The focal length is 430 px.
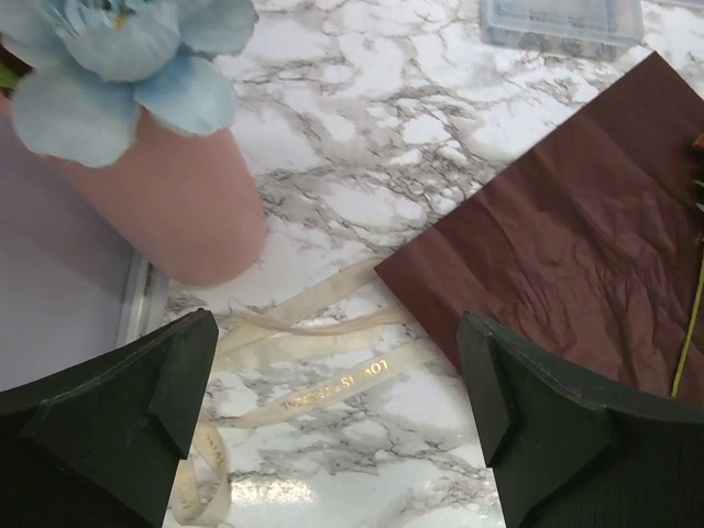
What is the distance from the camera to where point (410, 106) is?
52.2 cm

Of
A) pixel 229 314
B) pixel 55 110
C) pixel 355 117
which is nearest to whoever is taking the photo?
pixel 55 110

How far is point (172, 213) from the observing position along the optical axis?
0.282m

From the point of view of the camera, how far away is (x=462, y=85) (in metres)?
0.537

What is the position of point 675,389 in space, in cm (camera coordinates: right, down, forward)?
(35.5, 13.4, 47.2)

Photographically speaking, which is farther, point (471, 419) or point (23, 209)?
point (471, 419)

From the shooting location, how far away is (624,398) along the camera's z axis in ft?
0.247

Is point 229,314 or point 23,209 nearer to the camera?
point 23,209

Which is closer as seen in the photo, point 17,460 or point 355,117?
point 17,460

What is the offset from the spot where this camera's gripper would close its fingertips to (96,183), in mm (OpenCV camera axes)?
(-138, -67, 88)

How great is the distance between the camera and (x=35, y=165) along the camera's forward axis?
0.304 meters

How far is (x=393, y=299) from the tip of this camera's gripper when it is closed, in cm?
31.7

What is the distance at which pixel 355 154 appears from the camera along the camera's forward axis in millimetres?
498

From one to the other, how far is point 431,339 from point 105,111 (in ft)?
1.249

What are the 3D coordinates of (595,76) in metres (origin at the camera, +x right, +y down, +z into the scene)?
(0.318, -0.256, 0.565)

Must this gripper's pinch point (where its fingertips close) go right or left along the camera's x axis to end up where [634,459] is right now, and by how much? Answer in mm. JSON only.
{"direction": "right", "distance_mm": 46}

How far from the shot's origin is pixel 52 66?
0.124 m

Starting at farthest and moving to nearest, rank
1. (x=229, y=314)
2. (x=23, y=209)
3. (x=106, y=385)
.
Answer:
(x=229, y=314)
(x=23, y=209)
(x=106, y=385)

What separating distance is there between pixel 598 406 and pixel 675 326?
0.539 m

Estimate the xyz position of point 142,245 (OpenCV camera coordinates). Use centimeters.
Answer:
(-16.6, -1.8, 33.4)

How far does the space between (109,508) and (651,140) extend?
2.193ft

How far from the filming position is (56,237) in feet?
1.108

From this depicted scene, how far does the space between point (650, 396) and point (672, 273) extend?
54.0 cm

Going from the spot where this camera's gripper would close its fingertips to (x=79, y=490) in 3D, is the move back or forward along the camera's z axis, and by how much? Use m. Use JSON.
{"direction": "back", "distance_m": 0.070}

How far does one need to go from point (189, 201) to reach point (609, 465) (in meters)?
0.270

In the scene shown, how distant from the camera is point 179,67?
133mm

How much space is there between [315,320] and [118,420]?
357 millimetres
